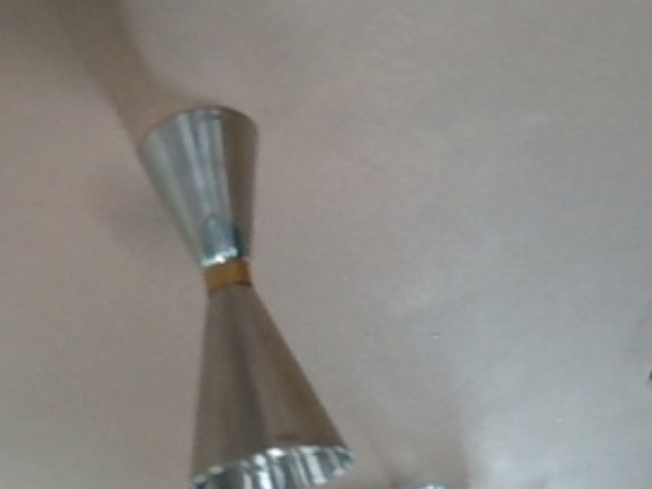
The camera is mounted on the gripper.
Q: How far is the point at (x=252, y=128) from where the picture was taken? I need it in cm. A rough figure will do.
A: approximately 31 cm
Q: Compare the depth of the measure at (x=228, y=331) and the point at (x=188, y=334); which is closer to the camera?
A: the measure at (x=228, y=331)
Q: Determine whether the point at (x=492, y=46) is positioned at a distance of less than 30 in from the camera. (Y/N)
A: Y
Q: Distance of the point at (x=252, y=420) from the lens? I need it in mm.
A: approximately 243 mm
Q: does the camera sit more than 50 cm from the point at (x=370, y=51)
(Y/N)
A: N
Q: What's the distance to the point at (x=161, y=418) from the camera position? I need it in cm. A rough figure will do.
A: approximately 53 cm
